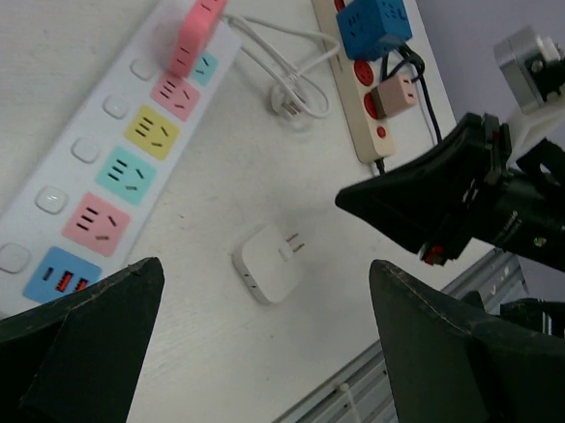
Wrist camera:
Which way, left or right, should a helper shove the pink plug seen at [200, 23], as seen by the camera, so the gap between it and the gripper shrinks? right
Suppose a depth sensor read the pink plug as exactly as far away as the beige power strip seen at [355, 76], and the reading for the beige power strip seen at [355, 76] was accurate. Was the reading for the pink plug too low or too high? too high
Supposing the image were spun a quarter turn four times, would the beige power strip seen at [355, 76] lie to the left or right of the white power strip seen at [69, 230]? right
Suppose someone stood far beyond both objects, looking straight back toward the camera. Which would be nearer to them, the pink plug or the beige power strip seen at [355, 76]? the beige power strip
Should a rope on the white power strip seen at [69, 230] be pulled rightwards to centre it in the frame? yes
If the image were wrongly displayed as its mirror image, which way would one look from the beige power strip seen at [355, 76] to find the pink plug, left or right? right
